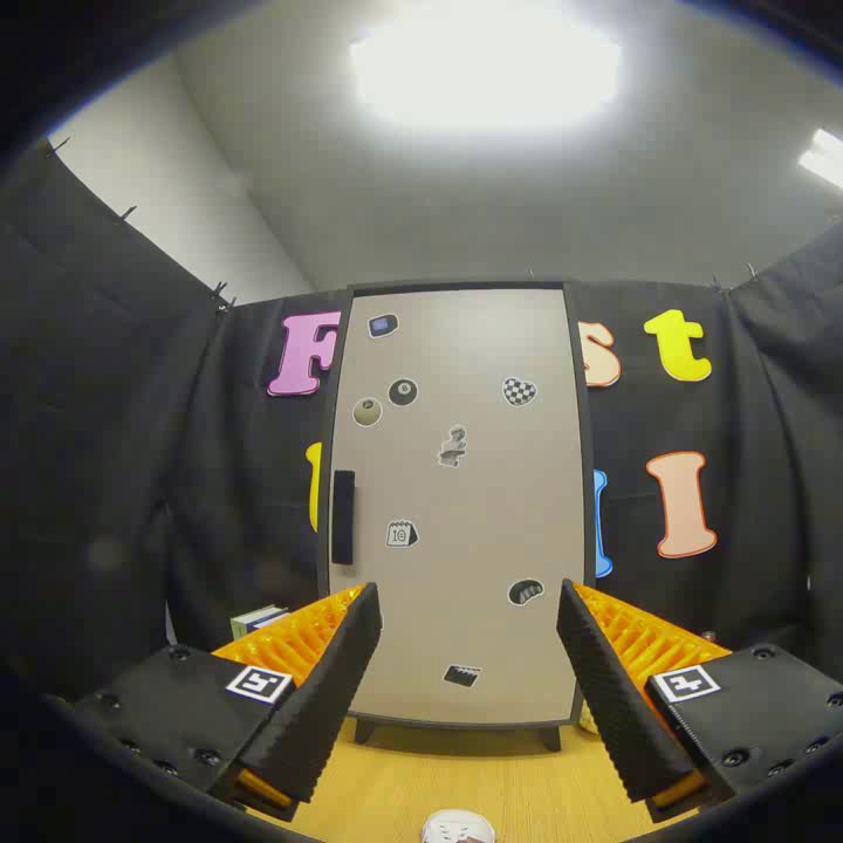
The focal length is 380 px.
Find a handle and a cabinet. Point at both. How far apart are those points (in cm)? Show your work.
Handle: at (343, 515), depth ≈ 48.5 cm
Cabinet: at (460, 505), depth ≈ 49.7 cm
Offset in the image plane ≈ 15.9 cm
Depth offset = 49.7 - 48.5 = 1.2 cm
Straight-line distance = sqrt(offset in the image plane^2 + depth offset^2) = sqrt(15.9^2 + 1.2^2) = 15.9 cm
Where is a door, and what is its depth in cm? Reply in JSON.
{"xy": [468, 632], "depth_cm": 44.9}
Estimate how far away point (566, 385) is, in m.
0.530
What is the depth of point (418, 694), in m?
0.421
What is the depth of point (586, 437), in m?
0.509
